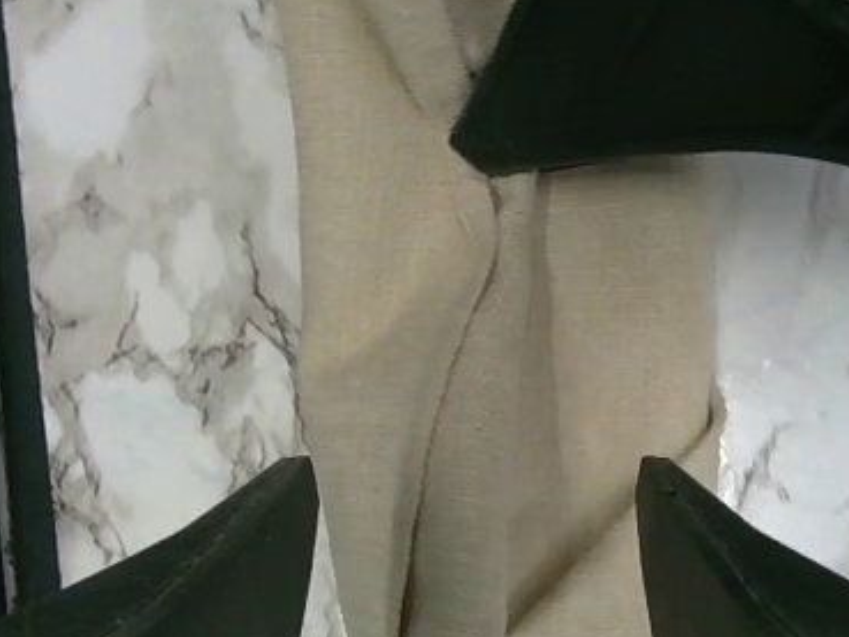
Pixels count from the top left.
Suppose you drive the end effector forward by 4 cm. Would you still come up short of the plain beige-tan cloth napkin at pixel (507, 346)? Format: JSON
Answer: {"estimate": true}
